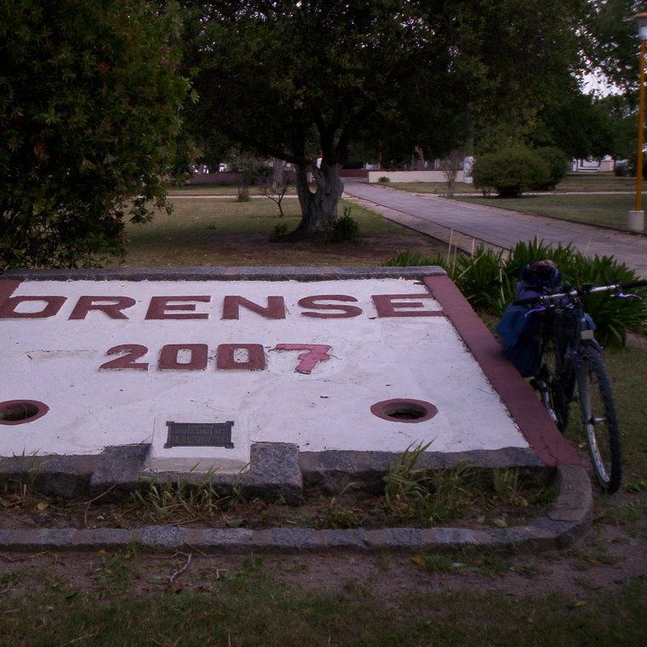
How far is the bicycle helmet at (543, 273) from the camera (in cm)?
558.6
